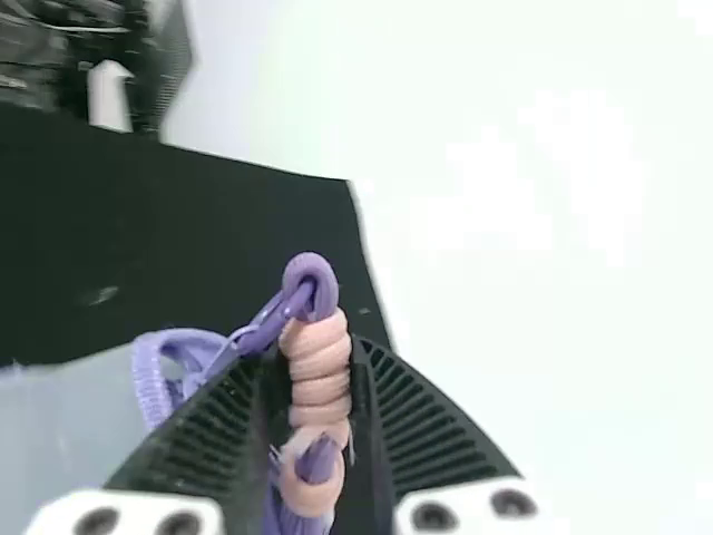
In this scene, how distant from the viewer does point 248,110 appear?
0.745 meters

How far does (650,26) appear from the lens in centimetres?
48.8

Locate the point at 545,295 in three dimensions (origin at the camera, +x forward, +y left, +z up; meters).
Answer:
(0.518, -0.199, -0.036)

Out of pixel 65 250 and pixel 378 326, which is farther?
pixel 378 326

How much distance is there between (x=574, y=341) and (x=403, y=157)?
290 mm

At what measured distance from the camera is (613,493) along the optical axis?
1.516ft

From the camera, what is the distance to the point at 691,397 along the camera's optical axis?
43.5 cm

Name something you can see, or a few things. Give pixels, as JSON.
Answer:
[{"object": "pink coiled strap", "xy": [314, 336]}]

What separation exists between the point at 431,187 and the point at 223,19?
17.99 inches

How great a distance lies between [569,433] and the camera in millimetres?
493

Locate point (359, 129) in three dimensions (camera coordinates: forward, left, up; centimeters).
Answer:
(67.0, -1.2, 17.3)

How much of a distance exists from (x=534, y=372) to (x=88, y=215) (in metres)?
0.440

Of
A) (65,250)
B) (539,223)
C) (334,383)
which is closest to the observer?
(334,383)

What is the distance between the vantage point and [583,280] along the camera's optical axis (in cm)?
49.8

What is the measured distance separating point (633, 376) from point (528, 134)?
26.2 centimetres

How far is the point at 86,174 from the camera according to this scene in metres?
0.423

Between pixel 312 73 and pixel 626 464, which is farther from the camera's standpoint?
pixel 312 73

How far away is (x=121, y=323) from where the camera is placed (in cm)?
38.5
